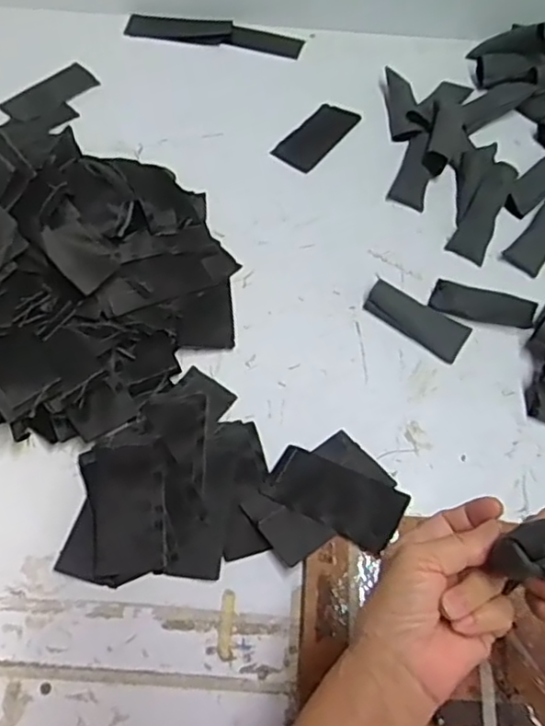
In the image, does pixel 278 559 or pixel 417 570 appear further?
pixel 278 559

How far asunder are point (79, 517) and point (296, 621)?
0.643 ft

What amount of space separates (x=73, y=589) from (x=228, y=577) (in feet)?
0.397

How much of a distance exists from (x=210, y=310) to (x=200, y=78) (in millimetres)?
371

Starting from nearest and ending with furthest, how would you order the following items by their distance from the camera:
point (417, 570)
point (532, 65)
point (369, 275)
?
point (417, 570) < point (369, 275) < point (532, 65)

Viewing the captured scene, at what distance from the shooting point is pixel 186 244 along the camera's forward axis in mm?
672

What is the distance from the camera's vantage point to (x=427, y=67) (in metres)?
0.853

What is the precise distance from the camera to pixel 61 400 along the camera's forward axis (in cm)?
55.9

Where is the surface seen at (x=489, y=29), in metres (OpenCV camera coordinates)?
(0.313, -0.480, 0.933)

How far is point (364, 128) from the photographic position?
787mm

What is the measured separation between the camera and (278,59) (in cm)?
86.5

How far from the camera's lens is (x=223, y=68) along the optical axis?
2.797 ft

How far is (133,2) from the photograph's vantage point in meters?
1.048

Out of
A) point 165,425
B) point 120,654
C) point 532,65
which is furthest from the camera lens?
point 532,65

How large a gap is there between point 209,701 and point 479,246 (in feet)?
1.645

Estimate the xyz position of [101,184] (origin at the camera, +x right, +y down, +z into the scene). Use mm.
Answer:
(-163, -171, 633)

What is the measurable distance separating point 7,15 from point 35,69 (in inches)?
5.45

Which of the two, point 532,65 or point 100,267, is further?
point 532,65

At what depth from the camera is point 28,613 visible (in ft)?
1.689

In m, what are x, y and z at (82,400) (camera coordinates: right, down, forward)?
(-0.162, 0.032, 0.564)

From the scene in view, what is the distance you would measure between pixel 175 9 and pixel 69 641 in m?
0.927

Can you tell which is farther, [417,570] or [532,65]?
[532,65]

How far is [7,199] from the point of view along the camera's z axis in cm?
57.7
